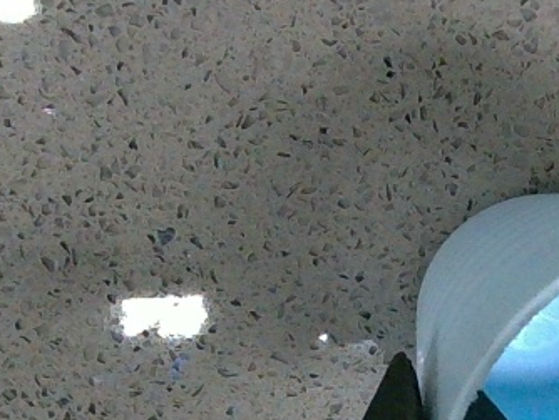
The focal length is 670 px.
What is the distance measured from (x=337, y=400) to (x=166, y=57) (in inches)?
3.51

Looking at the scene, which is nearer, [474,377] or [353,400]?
[474,377]

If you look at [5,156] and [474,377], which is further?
[5,156]

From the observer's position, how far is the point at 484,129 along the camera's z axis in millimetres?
155

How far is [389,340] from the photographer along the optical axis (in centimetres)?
16.0

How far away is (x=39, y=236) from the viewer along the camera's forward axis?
0.506ft

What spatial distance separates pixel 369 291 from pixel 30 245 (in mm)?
77

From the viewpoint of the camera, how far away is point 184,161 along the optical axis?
15.4 cm

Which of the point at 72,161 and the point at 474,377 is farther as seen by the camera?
the point at 72,161

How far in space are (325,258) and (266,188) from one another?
0.070ft

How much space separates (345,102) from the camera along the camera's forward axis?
0.154 metres

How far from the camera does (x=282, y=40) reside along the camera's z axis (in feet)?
0.499

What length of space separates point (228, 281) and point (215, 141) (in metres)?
0.032

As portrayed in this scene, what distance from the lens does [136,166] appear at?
0.504ft

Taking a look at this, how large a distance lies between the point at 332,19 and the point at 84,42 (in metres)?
0.054

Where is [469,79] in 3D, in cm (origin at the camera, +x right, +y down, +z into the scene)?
(4.4, -3.0, 15.4)

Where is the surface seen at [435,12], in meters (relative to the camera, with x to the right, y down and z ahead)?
(0.036, -0.045, 0.153)

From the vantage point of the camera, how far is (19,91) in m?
0.151

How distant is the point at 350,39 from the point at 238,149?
0.035 metres

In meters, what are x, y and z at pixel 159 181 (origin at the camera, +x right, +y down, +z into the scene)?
(-0.026, -0.006, 0.154)

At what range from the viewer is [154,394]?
15.9cm
